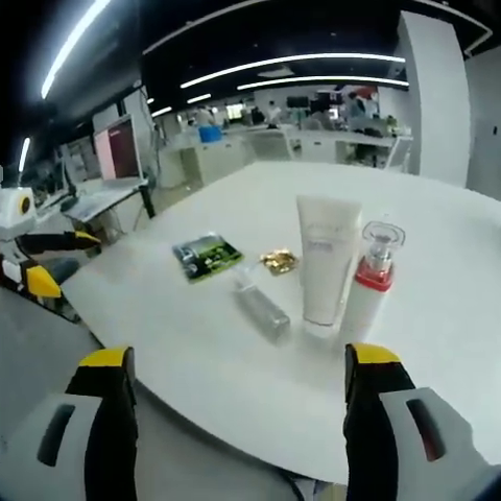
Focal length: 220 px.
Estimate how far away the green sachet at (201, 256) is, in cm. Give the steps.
Physical size ≈ 11.6 cm
Opposite edges: (181, 265), (230, 244)
Size in pixels = √((230 - 181)² + (265 - 244)²) = 53 px
Depth = focal length · physical size / size in pixels = 220 · 11.6 / 53 = 48.2 cm
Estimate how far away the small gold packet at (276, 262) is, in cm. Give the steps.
Physical size ≈ 6.1 cm
Opposite edges: (266, 266), (295, 256)
Size in pixels = √((295 - 266)² + (266 - 256)²) = 31 px
Depth = focal length · physical size / size in pixels = 220 · 6.1 / 31 = 43.3 cm
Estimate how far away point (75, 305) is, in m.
0.394
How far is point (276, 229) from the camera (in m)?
0.529
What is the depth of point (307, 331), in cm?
28.1
